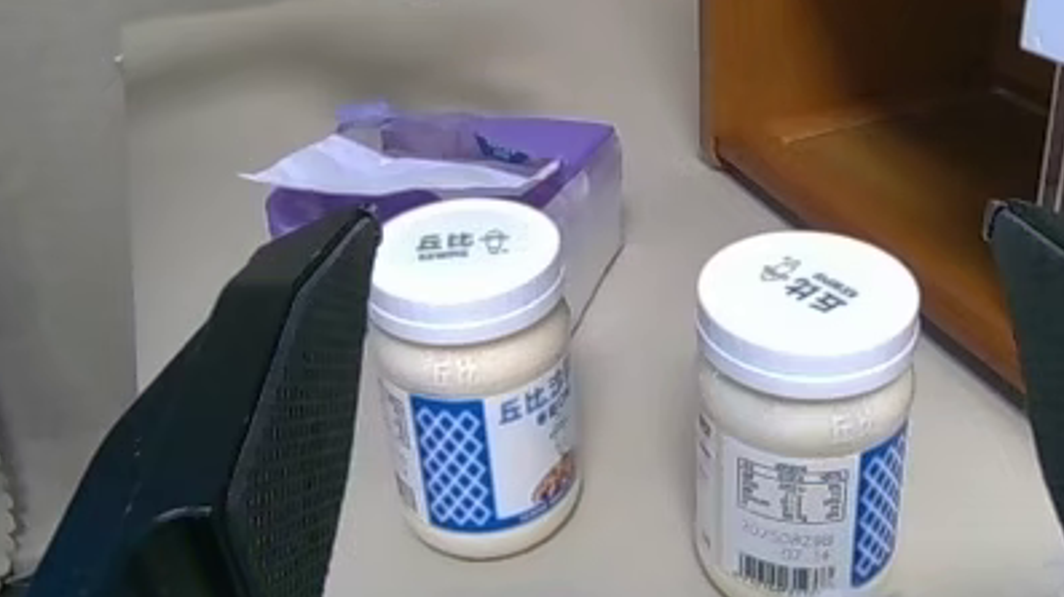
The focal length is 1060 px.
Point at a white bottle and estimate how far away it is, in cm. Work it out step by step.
Position in the image: (808, 314)
Edge pixels: (702, 424), (908, 426)
Apparent size = √((908 − 702)² + (426 − 424)²) = 206 px
Real size ≈ 4.9 cm
Distance from the camera = focal length × real size / apparent size = 1060 × 4.9 / 206 = 25.2 cm
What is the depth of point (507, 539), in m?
0.29
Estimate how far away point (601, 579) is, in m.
0.28
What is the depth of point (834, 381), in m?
0.24
